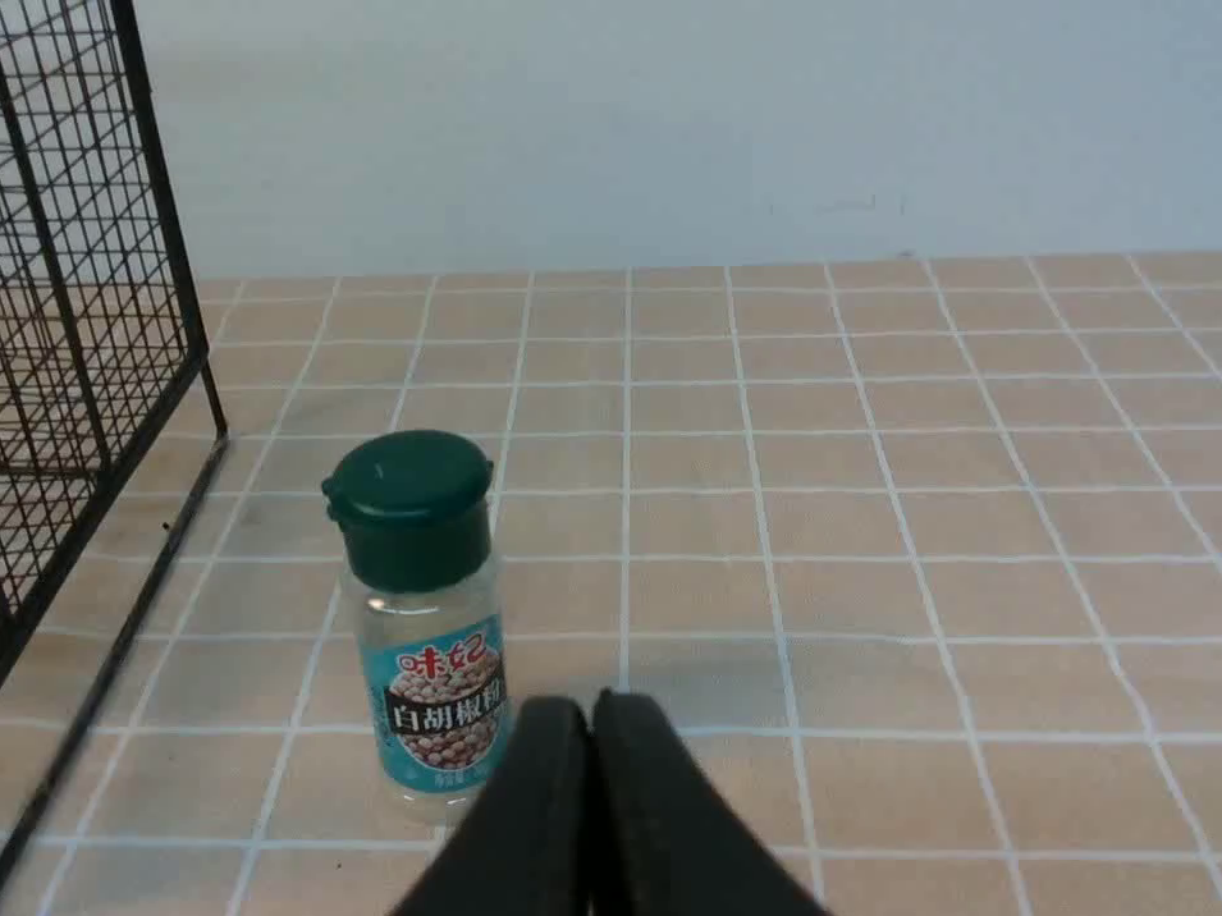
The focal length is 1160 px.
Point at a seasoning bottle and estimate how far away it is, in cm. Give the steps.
Location: (424, 614)
Edge pixels: (358, 624), (499, 612)
Apparent size = √((499 − 358)² + (624 − 612)²) = 142 px
True size ≈ 3.6 cm
Depth = focal length × true size / apparent size = 1160 × 3.6 / 142 = 29.4 cm
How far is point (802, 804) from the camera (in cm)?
32.4
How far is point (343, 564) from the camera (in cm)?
41.0
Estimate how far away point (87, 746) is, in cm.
34.8
